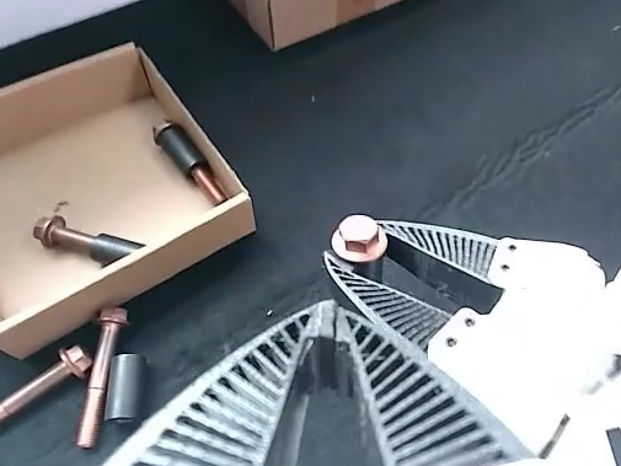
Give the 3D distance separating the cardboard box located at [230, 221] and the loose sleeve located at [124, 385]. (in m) 0.11 meters.
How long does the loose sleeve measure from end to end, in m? 0.04 meters.
